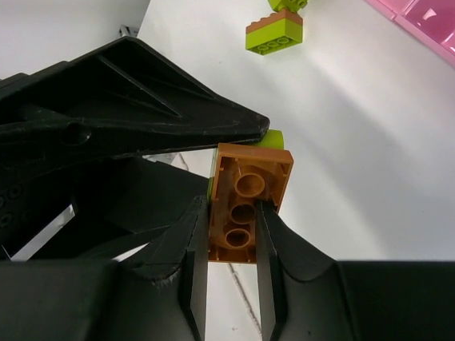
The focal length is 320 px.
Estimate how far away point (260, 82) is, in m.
0.410
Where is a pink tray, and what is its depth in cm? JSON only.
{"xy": [442, 10], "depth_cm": 22.0}
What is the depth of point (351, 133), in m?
0.311
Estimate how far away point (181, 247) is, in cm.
8.8
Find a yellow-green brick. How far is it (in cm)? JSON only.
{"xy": [281, 34], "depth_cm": 34.4}
